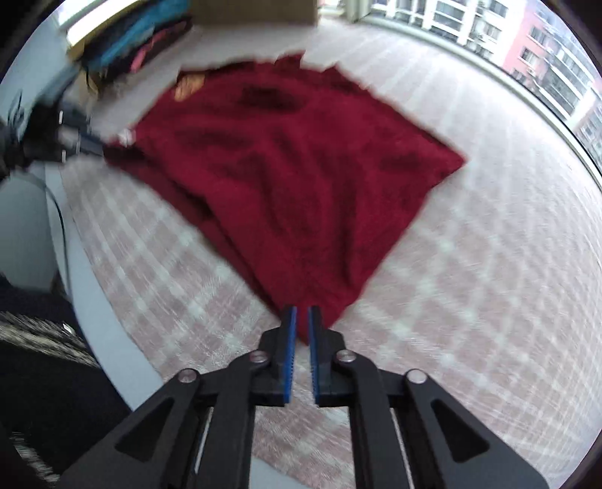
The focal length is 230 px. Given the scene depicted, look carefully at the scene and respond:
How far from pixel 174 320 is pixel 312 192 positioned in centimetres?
16.9

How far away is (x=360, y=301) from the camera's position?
6.97 inches

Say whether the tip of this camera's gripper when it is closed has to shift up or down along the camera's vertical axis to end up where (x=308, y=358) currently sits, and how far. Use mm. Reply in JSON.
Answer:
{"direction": "down", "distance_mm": 46}

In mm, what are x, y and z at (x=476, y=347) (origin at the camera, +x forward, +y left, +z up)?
(151, -157, -87)

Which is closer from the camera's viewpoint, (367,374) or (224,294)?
(367,374)

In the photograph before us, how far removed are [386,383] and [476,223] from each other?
0.208 metres

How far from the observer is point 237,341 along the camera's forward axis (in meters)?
0.174

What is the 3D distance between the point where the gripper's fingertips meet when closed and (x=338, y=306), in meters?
0.047

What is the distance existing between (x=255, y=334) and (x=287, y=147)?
0.176 metres

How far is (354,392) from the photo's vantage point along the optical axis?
62 millimetres

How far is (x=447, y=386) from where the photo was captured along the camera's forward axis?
144 millimetres

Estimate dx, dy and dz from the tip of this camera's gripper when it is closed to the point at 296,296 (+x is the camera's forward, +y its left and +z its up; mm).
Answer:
(44, 5, 3)

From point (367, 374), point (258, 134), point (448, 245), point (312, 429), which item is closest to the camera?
point (367, 374)

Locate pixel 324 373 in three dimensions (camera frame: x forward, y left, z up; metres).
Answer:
(0.073, -0.008, -0.043)

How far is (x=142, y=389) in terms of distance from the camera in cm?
15.6

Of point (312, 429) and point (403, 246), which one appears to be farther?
point (403, 246)

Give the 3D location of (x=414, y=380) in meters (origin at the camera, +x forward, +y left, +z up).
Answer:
(0.063, -0.038, -0.044)

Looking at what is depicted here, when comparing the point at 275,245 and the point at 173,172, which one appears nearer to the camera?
the point at 275,245

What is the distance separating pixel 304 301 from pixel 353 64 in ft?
1.297

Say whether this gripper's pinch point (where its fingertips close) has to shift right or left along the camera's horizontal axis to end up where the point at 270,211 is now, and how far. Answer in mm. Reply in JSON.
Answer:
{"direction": "left", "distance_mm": 28}

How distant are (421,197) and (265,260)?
0.155 meters

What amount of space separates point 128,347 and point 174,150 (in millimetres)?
233

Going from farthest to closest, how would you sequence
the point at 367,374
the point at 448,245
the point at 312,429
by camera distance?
the point at 448,245
the point at 312,429
the point at 367,374

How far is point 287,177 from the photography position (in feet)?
0.659

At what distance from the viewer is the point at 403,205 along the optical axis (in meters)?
0.194

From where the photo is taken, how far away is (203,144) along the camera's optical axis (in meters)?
0.236

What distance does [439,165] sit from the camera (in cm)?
20.0
